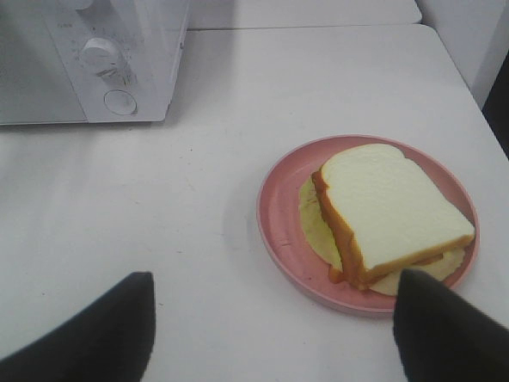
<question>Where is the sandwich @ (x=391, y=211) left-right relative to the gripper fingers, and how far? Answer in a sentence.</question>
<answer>The sideways correction needed to align the end effector with the sandwich @ (x=391, y=211) is 111mm right.</answer>
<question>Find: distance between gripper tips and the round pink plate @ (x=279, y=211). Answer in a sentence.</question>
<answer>The straight-line distance between the gripper tips and the round pink plate @ (x=279, y=211) is 325mm.</answer>
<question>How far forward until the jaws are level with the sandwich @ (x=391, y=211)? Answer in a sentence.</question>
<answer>Projected onto the approach axis, the distance from the fingertips to the sandwich @ (x=391, y=211) comes to 252mm.</answer>
